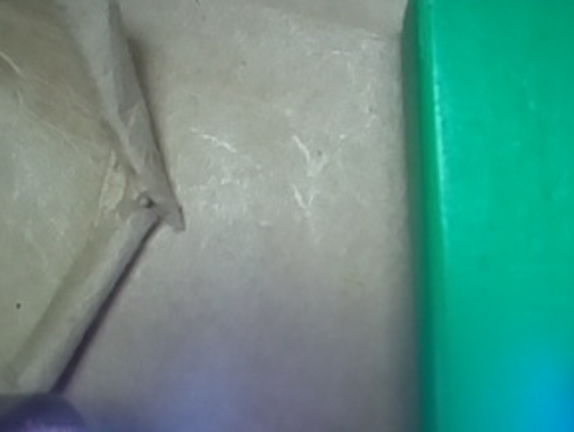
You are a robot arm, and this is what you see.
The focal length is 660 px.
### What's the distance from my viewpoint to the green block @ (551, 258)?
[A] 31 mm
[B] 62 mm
B

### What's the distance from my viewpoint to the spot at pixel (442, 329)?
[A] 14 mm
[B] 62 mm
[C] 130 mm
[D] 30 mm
B

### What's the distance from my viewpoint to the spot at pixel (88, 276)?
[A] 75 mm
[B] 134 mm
A

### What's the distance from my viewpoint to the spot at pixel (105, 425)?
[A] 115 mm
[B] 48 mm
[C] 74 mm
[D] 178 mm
C

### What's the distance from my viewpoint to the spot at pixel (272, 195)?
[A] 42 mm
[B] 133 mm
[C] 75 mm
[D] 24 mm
C

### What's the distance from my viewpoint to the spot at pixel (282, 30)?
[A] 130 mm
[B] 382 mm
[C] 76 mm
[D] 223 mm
C

